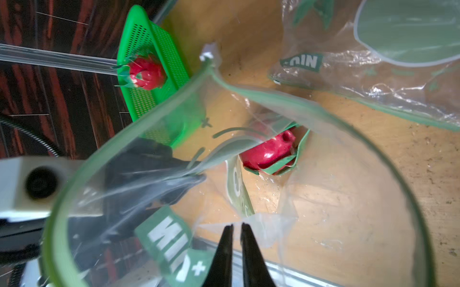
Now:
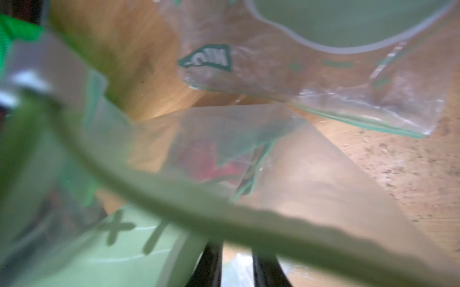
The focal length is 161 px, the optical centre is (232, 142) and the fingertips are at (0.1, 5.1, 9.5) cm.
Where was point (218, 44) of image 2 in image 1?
[313, 53]
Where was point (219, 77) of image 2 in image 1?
[303, 76]
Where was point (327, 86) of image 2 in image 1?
[391, 88]
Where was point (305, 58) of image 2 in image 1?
[379, 67]
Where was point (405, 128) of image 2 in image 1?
[445, 121]
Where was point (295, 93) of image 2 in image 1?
[365, 90]
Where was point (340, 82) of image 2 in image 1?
[401, 85]
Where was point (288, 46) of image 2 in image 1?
[368, 59]
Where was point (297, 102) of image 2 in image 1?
[364, 97]
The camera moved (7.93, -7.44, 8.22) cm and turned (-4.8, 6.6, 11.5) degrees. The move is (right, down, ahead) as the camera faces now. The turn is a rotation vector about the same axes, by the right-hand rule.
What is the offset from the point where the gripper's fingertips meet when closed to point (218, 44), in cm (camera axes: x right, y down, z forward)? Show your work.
In image 1: (313, 53)
Lens distortion: small
Corrected for the turn = (313, 53) rotated by (4.8, -6.6, -11.5) degrees = (274, 26)
Parallax in x = 274 - 218 = 56 px
Pixels from centre = 274 - 232 = 42 px
Depth = (focal length * move right - pixels from centre * move ahead) / parallax = (161 * 7.93 - 42 * 8.22) / 56 = (1276.73 - 345.24) / 56 = 931.49 / 56 = 16.6 cm
Right of the camera ≈ -1.5 cm
Down from the camera ≈ -9.4 cm
Offset = (right, down, depth) - fingertips = (-1.5, -9.4, 16.6) - (0.1, 5.1, 9.5) = (-1.6, -14.5, 7.1) cm
Between the fingers? no
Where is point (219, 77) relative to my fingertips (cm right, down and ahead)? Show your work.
In image 1: (303, 76)
Lens distortion: small
Corrected for the turn = (303, 76) rotated by (4.8, -6.6, -11.5) degrees = (269, 51)
Parallax in x = 269 - 219 = 50 px
Pixels from centre = 269 - 232 = 37 px
Depth = (focal length * move right - pixels from centre * move ahead) / parallax = (161 * 7.93 - 37 * 8.22) / 50 = (1276.73 - 304.14) / 50 = 972.59 / 50 = 19.5 cm
Right of the camera ≈ -1.6 cm
Down from the camera ≈ -7.3 cm
Offset = (right, down, depth) - fingertips = (-1.6, -7.3, 19.5) - (0.1, 5.1, 9.5) = (-1.7, -12.4, 10.0) cm
Between the fingers? no
